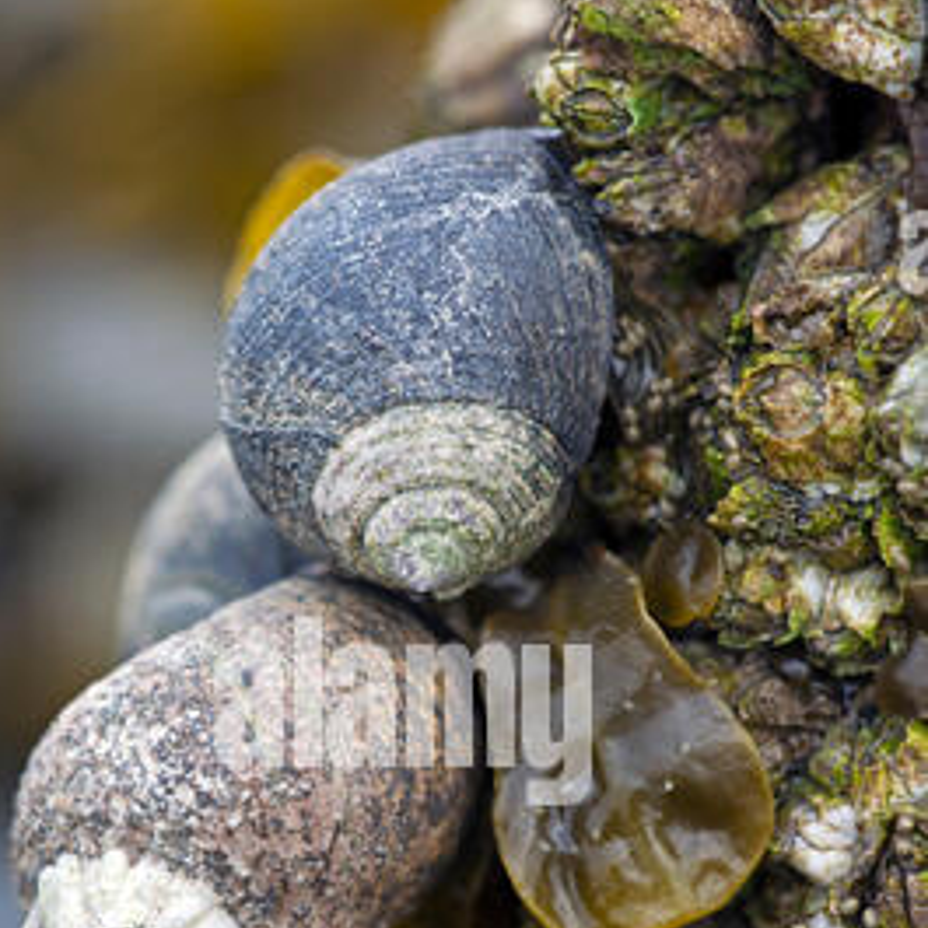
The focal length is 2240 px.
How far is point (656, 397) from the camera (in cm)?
10.3
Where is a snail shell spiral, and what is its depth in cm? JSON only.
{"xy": [232, 842], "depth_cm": 9.6}
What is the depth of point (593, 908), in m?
0.10
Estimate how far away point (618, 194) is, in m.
0.10
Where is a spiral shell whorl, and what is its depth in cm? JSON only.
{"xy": [425, 362], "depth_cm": 9.5}
